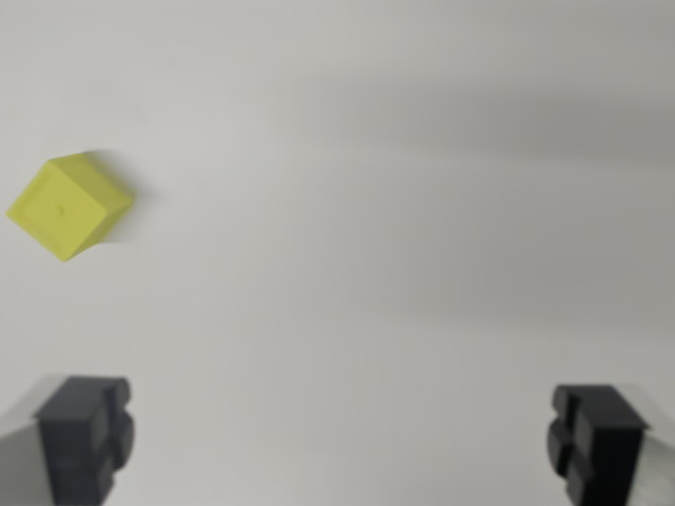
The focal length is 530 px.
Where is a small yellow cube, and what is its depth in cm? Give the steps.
Position in the image: (69, 206)
Edges: (39, 242), (107, 163)
Apparent size = √((107 - 39)² + (242 - 163)²) = 104 px
Physical size ≈ 8.2 cm
Depth = focal length × physical size / apparent size = 530 × 8.2 / 104 = 41.8 cm
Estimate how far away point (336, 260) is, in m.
0.454
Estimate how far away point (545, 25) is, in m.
0.407
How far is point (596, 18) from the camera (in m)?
0.406
